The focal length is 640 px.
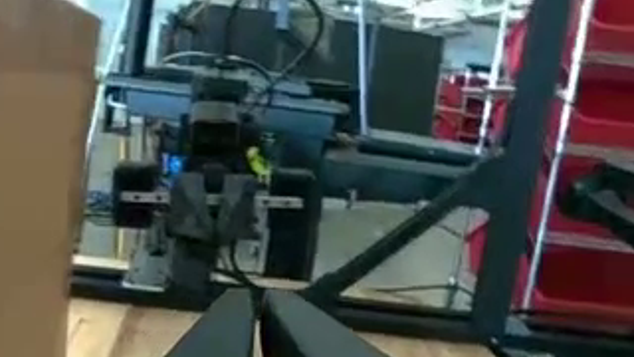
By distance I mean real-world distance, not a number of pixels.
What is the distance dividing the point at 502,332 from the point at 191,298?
0.412 meters

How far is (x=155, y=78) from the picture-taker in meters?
1.251

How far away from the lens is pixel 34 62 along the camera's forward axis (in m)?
0.237

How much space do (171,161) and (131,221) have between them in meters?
0.070

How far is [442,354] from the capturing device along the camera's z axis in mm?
779

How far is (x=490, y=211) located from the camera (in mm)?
881

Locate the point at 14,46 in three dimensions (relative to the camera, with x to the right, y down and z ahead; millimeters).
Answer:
(-107, -47, 214)

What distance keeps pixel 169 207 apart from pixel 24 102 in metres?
0.381

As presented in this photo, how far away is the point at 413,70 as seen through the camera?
3525mm

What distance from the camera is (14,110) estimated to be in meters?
0.221

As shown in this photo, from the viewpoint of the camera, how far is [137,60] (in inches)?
49.18

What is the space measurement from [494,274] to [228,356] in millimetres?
852

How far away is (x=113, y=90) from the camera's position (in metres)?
1.177

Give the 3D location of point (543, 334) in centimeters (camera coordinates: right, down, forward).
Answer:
(29.6, 21.0, 91.7)

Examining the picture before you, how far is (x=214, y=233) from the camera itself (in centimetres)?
58.3

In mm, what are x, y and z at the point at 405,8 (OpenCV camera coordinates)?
(464, -940, 3752)
